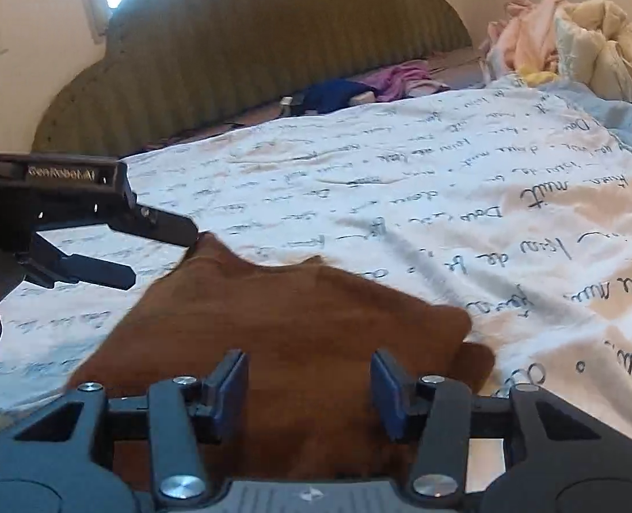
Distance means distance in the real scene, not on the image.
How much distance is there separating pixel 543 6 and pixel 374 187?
32.43 inches

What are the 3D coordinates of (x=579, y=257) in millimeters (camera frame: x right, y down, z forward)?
(182, 0, 259)

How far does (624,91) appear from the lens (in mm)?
566

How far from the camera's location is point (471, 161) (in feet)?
1.442

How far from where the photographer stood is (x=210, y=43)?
128.1cm

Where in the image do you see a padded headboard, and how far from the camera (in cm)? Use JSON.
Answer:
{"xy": [258, 47], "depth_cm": 138.6}

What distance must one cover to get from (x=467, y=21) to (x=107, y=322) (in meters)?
2.410

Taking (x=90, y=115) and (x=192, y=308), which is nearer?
(x=192, y=308)

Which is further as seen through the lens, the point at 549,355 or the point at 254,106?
the point at 254,106

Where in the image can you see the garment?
[293, 329]

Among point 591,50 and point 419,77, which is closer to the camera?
point 591,50

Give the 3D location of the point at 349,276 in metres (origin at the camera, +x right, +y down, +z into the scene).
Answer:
(0.020, 0.012, 0.263)

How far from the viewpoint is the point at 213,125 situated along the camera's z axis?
1364 millimetres

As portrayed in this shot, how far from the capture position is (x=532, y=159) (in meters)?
0.401

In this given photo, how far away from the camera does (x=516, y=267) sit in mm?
265

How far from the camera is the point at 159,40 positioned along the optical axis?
3.867 ft

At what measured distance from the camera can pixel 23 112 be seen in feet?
3.364

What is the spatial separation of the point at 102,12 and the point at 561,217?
139.8cm

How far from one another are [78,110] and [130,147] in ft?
0.688
